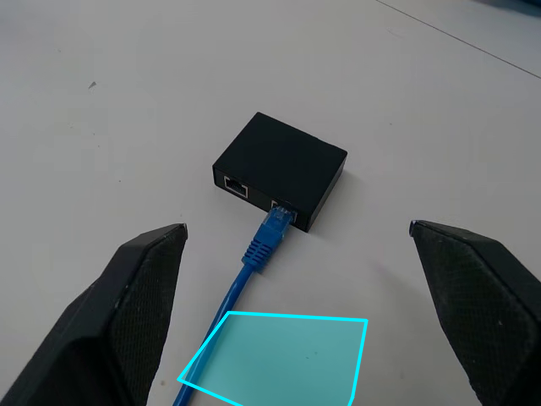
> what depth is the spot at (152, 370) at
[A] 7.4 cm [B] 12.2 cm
A
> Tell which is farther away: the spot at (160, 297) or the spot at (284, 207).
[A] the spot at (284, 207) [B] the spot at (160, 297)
A
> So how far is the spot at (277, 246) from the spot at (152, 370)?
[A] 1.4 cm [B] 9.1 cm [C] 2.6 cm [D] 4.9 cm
B
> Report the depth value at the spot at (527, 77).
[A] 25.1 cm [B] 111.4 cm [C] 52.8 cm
A
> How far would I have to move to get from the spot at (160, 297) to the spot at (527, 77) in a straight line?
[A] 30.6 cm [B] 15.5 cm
A
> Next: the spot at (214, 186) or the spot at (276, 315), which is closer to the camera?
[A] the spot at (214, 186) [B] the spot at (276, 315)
B
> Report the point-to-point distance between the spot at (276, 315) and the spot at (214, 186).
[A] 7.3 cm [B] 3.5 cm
A
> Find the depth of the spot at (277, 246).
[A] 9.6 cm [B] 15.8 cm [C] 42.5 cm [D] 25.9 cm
B
